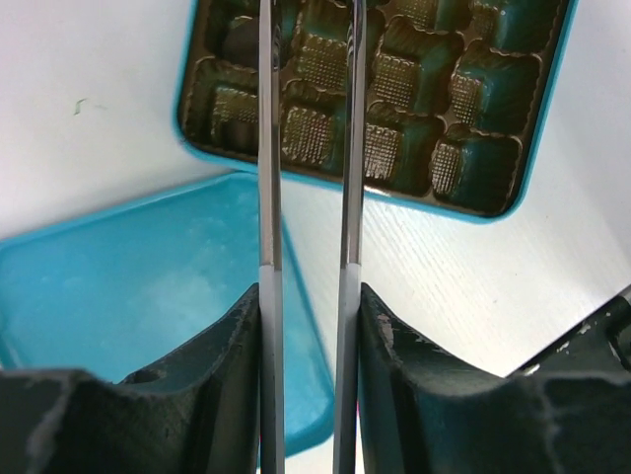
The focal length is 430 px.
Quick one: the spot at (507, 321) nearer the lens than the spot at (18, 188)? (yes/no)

no

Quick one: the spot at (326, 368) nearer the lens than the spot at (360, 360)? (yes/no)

no

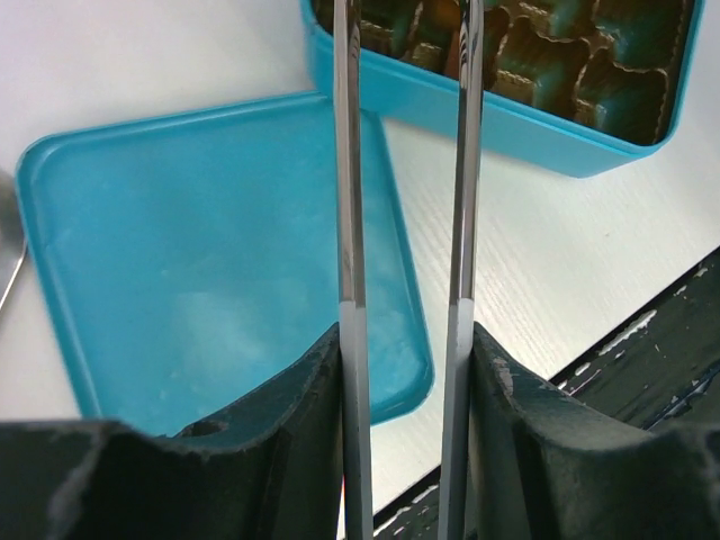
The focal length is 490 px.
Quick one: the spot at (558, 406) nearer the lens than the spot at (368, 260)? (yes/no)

yes

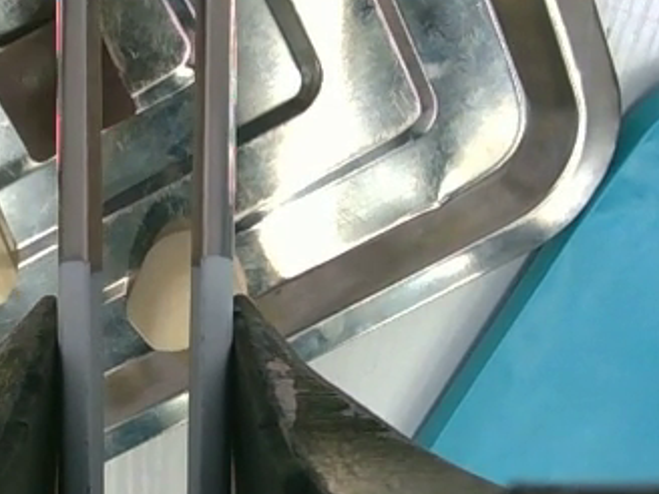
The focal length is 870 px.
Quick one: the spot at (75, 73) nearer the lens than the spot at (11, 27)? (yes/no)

yes

